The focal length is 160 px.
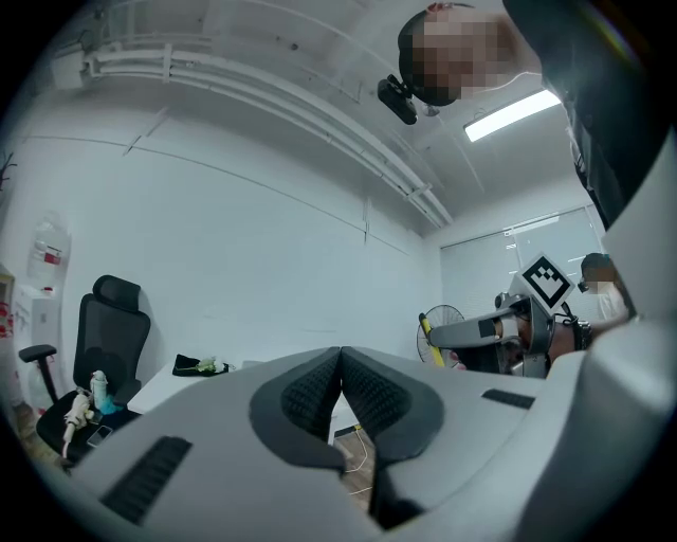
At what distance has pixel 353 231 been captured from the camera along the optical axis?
5.465 feet

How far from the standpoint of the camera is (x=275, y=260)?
115.4 centimetres

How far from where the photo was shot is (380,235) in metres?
1.908

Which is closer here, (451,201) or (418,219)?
(451,201)

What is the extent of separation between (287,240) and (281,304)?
500 mm

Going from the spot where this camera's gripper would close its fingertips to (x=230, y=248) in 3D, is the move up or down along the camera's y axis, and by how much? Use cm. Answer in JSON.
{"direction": "up", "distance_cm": 21.0}

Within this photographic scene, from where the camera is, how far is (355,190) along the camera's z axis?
1.803 meters

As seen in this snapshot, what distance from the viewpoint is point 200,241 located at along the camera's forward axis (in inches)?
33.99

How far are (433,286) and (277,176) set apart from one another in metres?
2.526

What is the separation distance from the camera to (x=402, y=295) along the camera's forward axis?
6.559 feet

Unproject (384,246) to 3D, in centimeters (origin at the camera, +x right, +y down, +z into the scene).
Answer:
(56.7, -30.7, 193.0)

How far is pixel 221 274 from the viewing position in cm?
92.3

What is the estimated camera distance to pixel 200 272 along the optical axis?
84.4cm

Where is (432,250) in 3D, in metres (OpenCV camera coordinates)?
(1.526, -0.335, 2.390)

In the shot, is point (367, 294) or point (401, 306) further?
point (401, 306)

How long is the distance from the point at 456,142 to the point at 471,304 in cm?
201.5

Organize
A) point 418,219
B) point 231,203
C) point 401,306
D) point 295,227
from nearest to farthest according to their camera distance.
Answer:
point 231,203 → point 295,227 → point 401,306 → point 418,219

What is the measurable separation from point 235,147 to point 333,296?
5.274 feet

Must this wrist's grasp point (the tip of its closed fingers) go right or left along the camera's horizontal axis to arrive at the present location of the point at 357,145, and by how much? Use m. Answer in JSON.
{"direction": "right", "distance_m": 0.162}

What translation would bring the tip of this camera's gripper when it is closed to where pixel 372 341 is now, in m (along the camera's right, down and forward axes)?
(0.349, 0.692, 1.471)

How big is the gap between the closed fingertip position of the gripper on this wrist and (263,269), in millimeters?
1132

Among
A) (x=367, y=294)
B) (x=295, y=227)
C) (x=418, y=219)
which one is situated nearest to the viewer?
(x=295, y=227)

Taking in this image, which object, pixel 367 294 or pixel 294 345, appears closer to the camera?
pixel 294 345

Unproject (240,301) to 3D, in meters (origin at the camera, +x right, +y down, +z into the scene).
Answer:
(-0.664, 0.206, 0.971)

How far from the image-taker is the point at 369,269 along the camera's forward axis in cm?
171.1

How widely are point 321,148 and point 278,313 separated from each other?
6.031ft

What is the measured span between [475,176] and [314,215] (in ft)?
6.901
